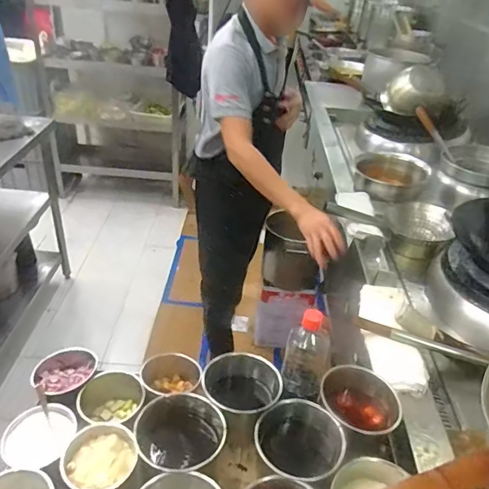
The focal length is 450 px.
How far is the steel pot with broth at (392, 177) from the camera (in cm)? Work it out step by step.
Edge pixels: (353, 174), (429, 180)
Actual span ≈ 27.1 cm
Span in the image = √((429 − 353)² + (180 − 174)²) = 76 px
Distance from the camera = focal length × actual span / span in the image = 450 × 27.1 / 76 = 160.5 cm
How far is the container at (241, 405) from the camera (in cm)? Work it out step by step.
Edge pixels: (241, 352), (241, 447)
Actual span ≈ 18.4 cm
Span in the image = 447 − 352 = 95 px
Distance from the camera = focal length × actual span / span in the image = 450 × 18.4 / 95 = 87.2 cm
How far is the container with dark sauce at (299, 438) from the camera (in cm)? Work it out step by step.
Edge pixels: (254, 443), (346, 443)
Actual span ≈ 16.1 cm
Span in the image = 346 − 254 = 92 px
Distance from the camera = focal length × actual span / span in the image = 450 × 16.1 / 92 = 78.8 cm
